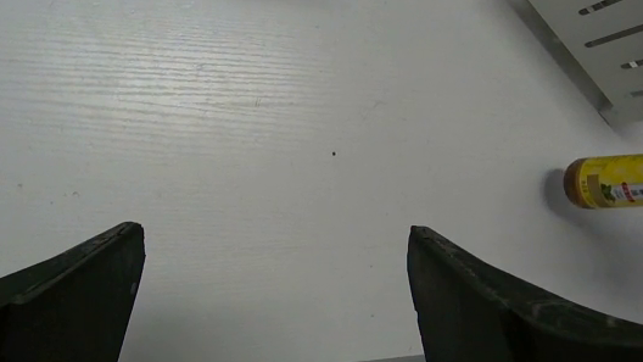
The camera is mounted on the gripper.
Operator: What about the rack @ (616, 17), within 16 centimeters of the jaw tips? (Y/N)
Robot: N
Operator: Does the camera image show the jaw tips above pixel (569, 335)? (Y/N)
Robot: Y
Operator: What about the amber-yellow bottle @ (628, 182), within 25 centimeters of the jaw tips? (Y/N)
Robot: N
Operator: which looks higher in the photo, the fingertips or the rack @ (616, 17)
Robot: the rack @ (616, 17)
